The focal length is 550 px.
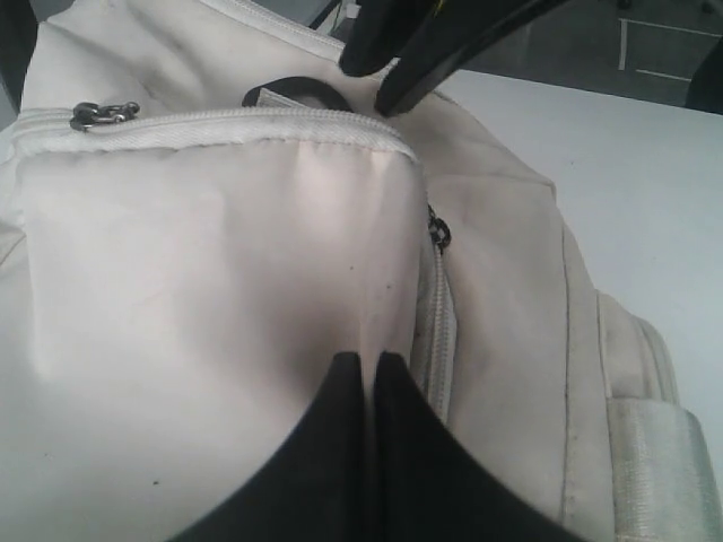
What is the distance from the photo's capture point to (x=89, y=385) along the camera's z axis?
0.564ft

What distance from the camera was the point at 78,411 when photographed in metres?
0.17

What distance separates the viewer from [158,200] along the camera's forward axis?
6.75 inches

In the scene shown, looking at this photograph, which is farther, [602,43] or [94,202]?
[602,43]

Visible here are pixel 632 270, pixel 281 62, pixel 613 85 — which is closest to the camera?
pixel 281 62

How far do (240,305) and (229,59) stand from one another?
0.12 meters

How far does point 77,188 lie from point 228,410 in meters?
0.09

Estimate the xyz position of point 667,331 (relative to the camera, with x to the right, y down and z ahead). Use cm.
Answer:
(19.7, 5.5, 36.0)

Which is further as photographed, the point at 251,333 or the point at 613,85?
the point at 613,85

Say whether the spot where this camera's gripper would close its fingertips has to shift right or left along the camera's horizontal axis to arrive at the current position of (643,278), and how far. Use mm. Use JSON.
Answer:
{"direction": "right", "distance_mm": 200}

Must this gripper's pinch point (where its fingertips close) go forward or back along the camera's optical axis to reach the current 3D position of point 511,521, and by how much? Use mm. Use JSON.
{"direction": "back", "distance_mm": 57}

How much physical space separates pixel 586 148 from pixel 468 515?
510 millimetres

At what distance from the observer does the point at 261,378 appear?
0.513 feet

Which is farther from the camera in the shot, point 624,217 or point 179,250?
point 624,217

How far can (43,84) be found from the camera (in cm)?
19.9

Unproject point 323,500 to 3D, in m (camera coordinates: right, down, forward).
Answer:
(-0.004, 0.030, 0.067)

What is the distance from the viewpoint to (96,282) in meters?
0.18

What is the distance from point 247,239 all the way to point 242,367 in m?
0.04

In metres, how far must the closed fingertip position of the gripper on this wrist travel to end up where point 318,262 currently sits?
0.05

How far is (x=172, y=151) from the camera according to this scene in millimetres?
173

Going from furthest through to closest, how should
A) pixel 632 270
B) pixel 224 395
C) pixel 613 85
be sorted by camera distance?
1. pixel 613 85
2. pixel 632 270
3. pixel 224 395

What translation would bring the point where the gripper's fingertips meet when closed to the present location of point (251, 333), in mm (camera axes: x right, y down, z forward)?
(-33, -7, 40)

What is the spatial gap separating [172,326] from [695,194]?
1.493 ft

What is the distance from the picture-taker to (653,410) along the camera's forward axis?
0.16m

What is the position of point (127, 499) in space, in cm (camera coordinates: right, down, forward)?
(-6.4, 7.0, 15.4)

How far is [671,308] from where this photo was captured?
14.78 inches

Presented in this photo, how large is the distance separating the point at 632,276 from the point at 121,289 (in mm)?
350
